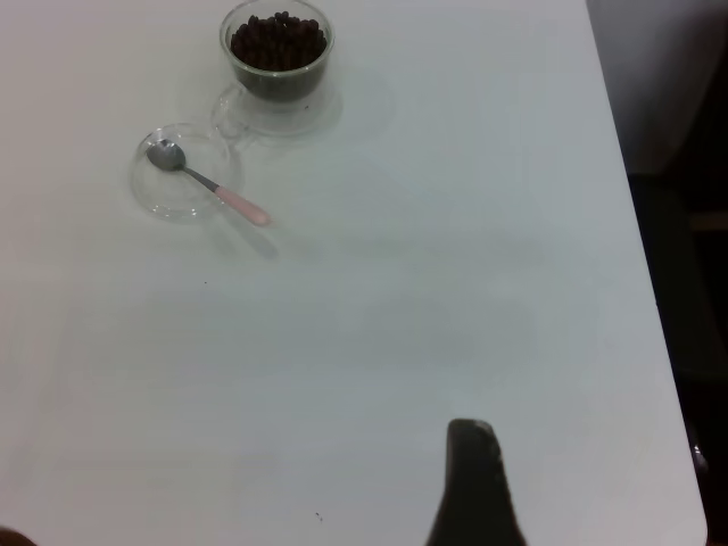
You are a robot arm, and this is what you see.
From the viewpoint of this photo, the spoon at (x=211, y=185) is 54.3 cm away.
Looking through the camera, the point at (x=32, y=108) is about 57.4 cm away.
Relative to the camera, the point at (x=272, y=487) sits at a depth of 44.1 cm.
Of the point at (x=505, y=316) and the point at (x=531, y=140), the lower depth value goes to the point at (x=505, y=316).
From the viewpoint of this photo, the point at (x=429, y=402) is 47.4 cm away.
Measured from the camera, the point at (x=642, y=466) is 46.1 cm away.
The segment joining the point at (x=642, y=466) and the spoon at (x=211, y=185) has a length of 37.1 cm.
